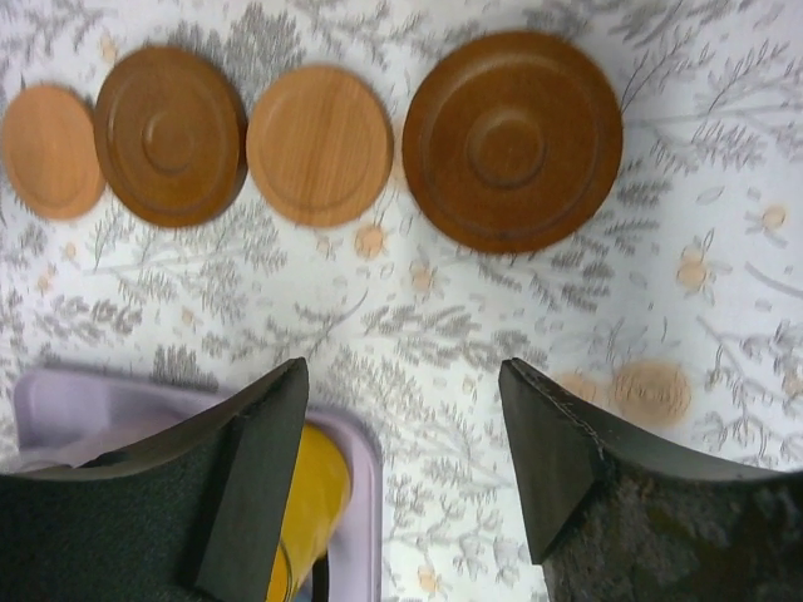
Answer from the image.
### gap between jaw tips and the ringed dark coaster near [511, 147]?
The ringed dark coaster near [511, 147] is 5.9 inches away.

